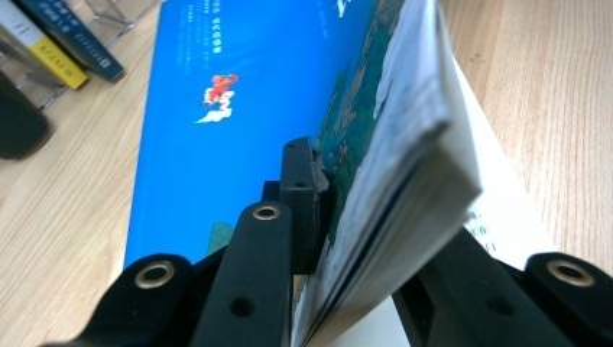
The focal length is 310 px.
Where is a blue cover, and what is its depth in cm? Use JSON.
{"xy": [252, 57], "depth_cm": 20.6}
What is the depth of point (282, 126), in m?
0.179
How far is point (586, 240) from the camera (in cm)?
13.4
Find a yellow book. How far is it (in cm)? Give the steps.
Pixel: (16, 22)
Opposite edges: (31, 53), (47, 36)
Size in the image = sqrt((47 - 31)**2 + (53 - 36)**2) = 23 px
Actual size ~ 1.5 cm
Distance from the camera = focal length * actual size / size in the image = 310 * 1.5 / 23 = 20.2 cm
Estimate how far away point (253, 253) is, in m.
0.062
